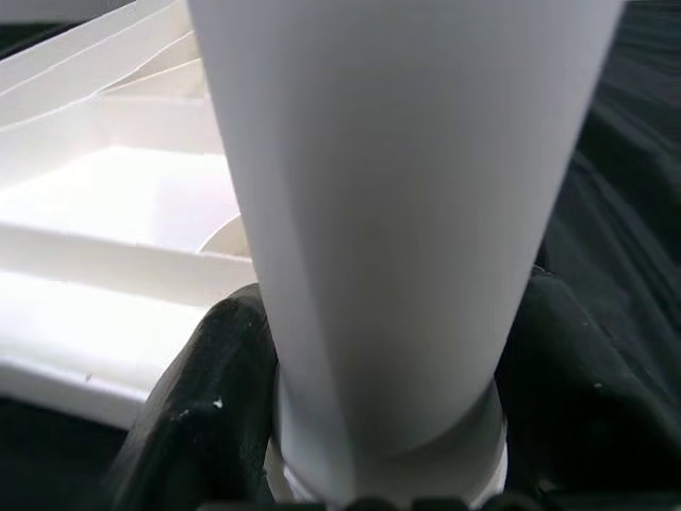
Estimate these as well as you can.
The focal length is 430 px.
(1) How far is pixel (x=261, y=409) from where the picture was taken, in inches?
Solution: Roughly 2.4 in
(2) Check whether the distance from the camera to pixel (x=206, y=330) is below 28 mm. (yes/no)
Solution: No
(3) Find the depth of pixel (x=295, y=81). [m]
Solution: Roughly 0.045 m
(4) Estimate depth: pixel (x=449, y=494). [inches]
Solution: Roughly 2.5 in
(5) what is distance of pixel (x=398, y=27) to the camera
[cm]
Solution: Roughly 4.0 cm
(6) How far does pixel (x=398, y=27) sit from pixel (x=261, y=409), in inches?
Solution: Roughly 2.0 in
